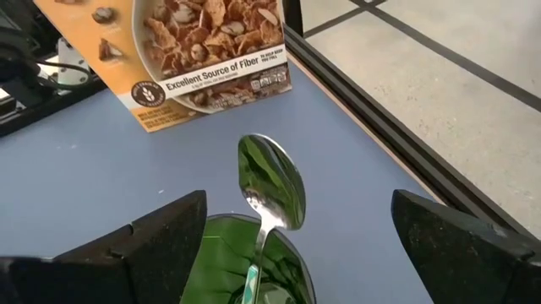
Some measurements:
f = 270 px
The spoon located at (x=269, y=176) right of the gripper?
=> nope
